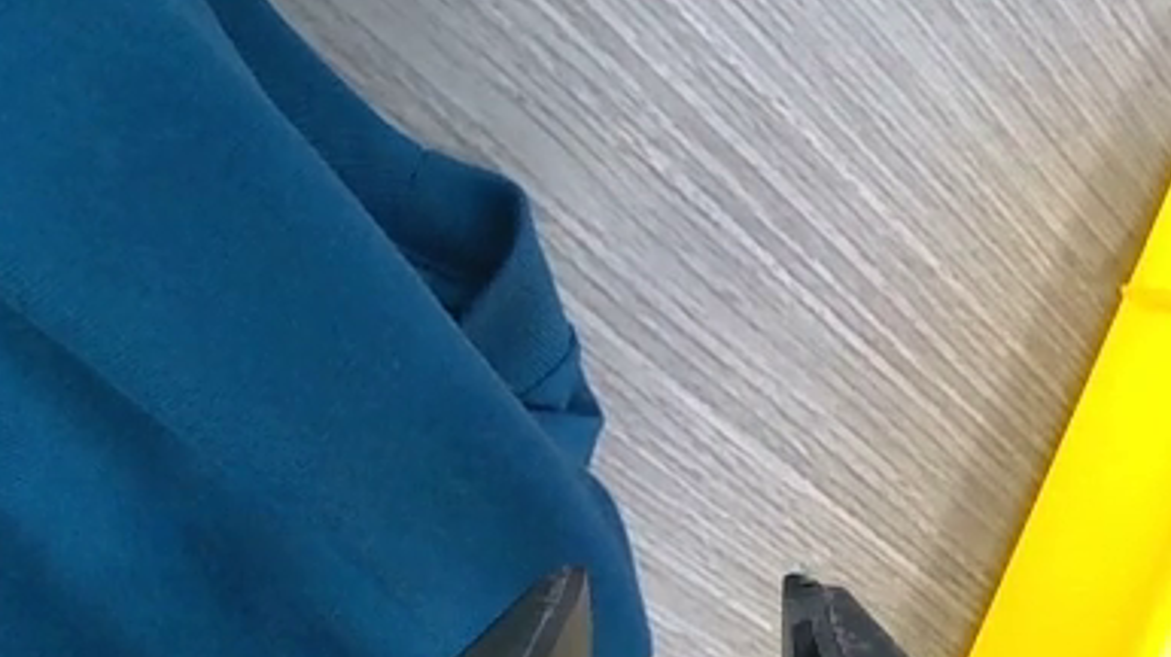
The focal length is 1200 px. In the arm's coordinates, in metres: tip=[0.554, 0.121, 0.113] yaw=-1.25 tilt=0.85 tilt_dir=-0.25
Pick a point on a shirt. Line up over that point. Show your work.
Shirt: pixel (71, 314)
Going straight down, the gripper lands at: (452, 481)
Offset right in the picture ≈ -0.065 m
Offset up in the picture ≈ 0.037 m
Picture right, in the arm's axes = (cos(yaw), sin(yaw)) = (cos(-1.25), sin(-1.25)) = (0.315, -0.949)
Picture up, in the arm's axes = (-sin(yaw), cos(yaw)) = (0.949, 0.315)
Move = offset right · picture right + offset up · picture up = -0.065 · (0.315, -0.949) + 0.037 · (0.949, 0.315) = (0.015, 0.073) m
Target = tip + move = (0.554, 0.121) + (0.015, 0.073) = (0.569, 0.194) m
Distance to move = √(0.015² + 0.073²) = 0.075 m
Already lined up (within 0.02 m)? 0.075 ≥ 0.02, so no
